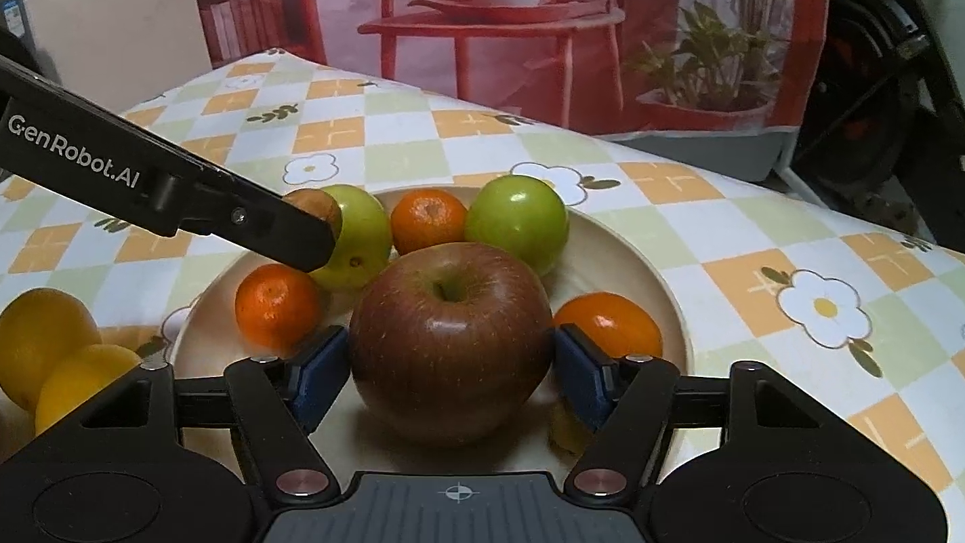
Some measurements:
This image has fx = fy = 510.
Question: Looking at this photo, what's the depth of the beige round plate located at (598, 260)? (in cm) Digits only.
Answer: 21.7

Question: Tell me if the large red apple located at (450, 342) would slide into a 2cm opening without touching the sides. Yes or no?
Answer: no

